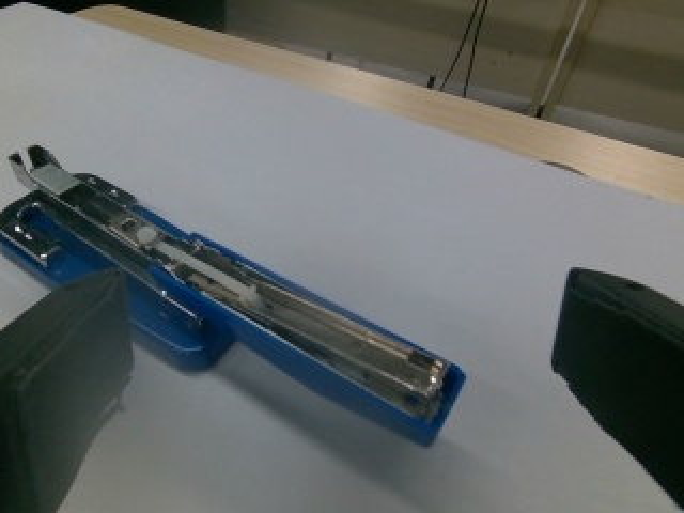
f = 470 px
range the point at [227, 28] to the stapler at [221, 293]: 161.4 cm
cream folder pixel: can't see any cream folder
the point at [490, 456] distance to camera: 16.0 cm
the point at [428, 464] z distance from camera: 15.5 cm
